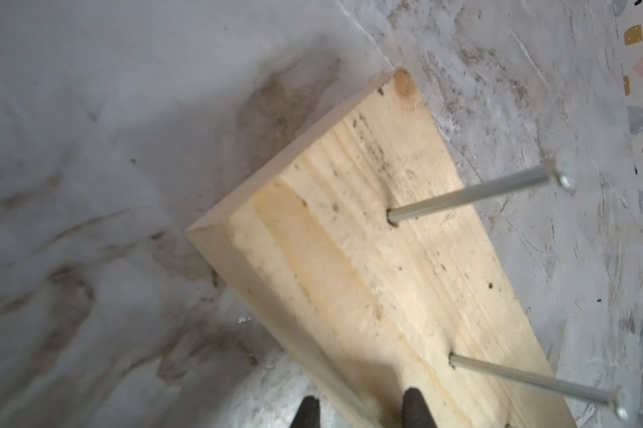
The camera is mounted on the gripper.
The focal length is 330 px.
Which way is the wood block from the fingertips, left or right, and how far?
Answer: 0.6 centimetres to the right
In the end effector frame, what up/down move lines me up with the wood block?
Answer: 3.1 centimetres up
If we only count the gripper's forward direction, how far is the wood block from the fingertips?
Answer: 1.0 centimetres
